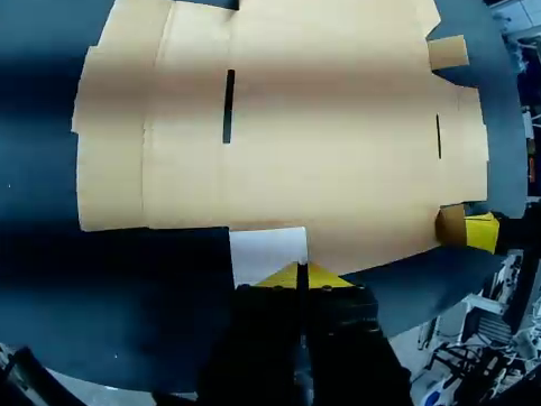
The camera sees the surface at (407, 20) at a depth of 15.7 cm.
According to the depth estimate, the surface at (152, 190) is 11.7 cm from the camera.
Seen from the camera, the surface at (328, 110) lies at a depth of 14.1 cm.
